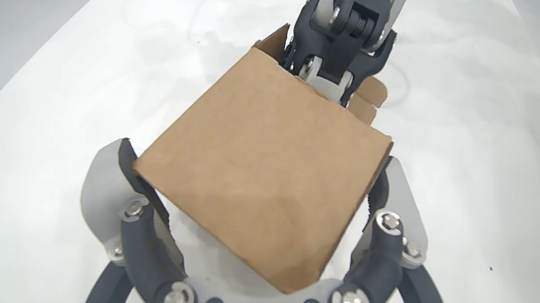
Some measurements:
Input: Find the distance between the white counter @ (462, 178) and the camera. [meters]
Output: It's 0.199 meters away.
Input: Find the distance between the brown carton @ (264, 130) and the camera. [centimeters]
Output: The depth is 9.9 centimeters.
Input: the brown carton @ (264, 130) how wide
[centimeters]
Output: Around 8.4 centimeters, I'd say.
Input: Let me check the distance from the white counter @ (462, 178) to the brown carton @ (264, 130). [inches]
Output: Just about 8.1 inches.
